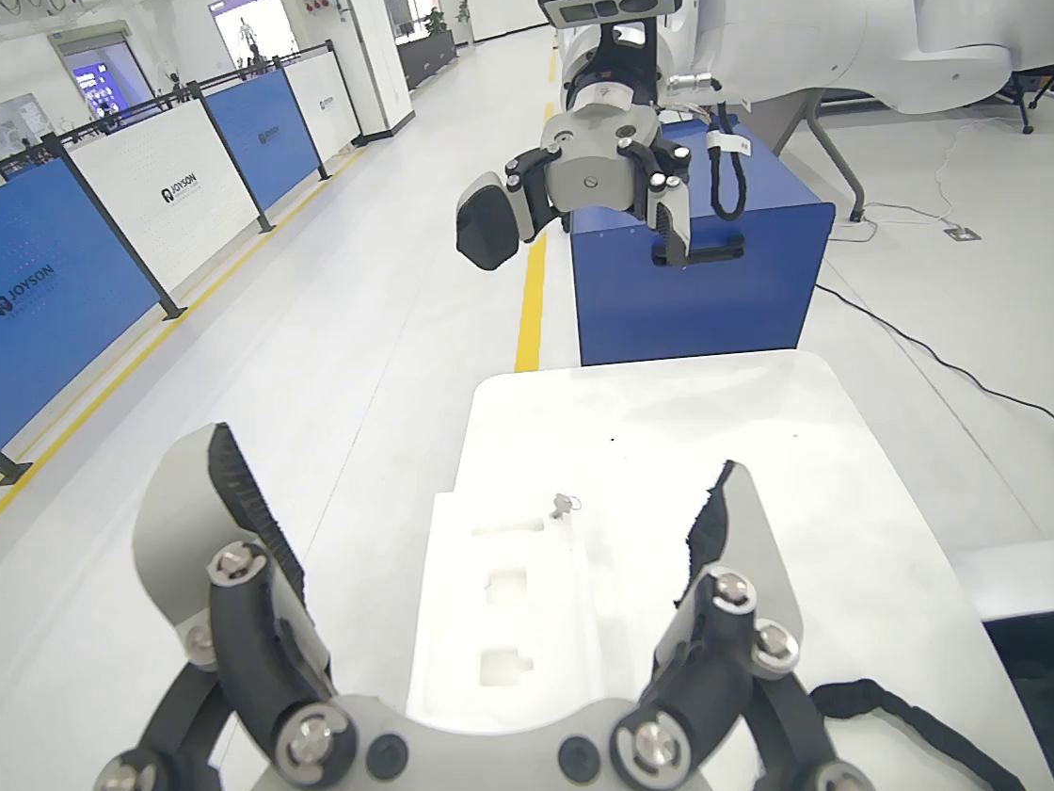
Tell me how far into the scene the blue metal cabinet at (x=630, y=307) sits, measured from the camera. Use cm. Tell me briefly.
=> Roughly 81.9 centimetres.
